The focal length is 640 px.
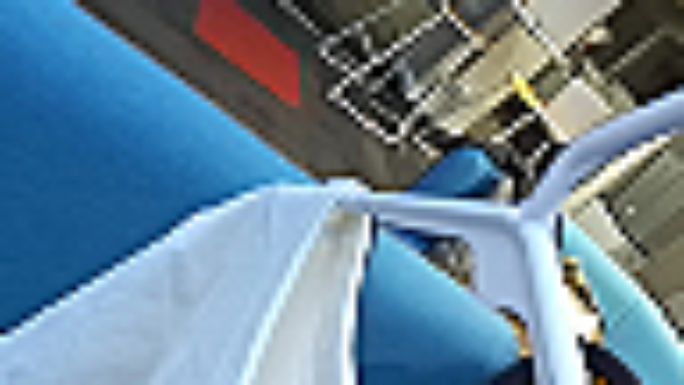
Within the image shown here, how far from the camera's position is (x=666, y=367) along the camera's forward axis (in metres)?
1.82

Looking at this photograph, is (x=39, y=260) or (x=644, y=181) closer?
(x=39, y=260)

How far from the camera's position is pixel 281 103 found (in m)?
2.95

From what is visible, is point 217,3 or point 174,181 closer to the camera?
point 174,181

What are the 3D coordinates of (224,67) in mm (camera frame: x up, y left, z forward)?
(532, 489, 2788)

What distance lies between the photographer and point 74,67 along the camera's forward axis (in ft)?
2.17

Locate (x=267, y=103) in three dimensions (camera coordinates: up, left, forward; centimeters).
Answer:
(39.0, 31.6, 284.3)

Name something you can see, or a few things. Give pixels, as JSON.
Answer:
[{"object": "hanger", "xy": [552, 267]}, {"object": "garment", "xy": [174, 374]}]

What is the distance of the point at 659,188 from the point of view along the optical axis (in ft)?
13.86

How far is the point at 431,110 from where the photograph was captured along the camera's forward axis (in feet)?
12.98

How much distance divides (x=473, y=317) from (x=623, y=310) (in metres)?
1.26

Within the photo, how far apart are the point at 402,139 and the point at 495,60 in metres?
0.74

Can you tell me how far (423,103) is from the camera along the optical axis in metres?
3.91

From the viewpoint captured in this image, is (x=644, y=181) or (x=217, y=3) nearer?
(x=217, y=3)

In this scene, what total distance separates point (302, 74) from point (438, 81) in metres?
0.96

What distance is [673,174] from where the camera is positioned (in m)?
4.19

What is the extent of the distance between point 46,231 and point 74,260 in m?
0.04

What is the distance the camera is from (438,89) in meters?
3.88
